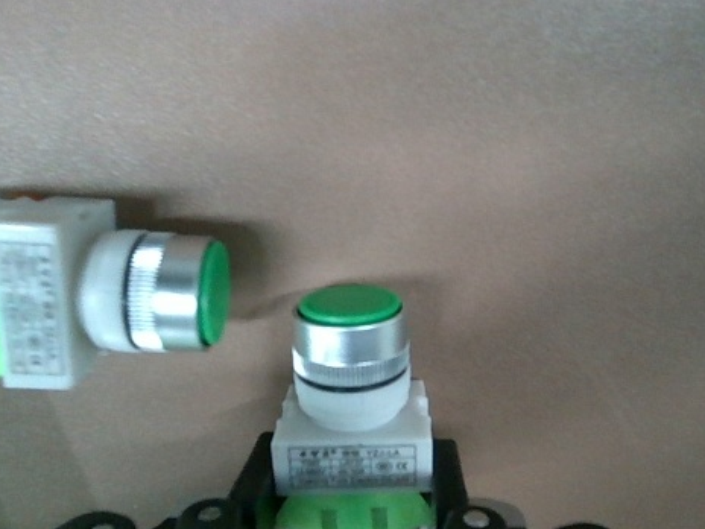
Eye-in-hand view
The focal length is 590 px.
Q: Estimate the distance from the camera to the spot at [248, 142].
A: In camera coordinates, the spot at [248, 142] has a depth of 0.141 meters.
Q: Estimate the distance from the camera to the spot at [376, 181].
A: In camera coordinates, the spot at [376, 181] has a depth of 0.143 meters.
Q: Estimate the distance from the camera to the spot at [468, 40].
A: In camera coordinates, the spot at [468, 40] has a depth of 0.133 meters.
Q: Estimate the distance from the camera to the spot at [415, 257].
A: In camera coordinates, the spot at [415, 257] has a depth of 0.148 meters.
Q: Estimate the distance from the camera to the spot at [283, 520].
A: In camera coordinates, the spot at [283, 520] has a depth of 0.140 meters.
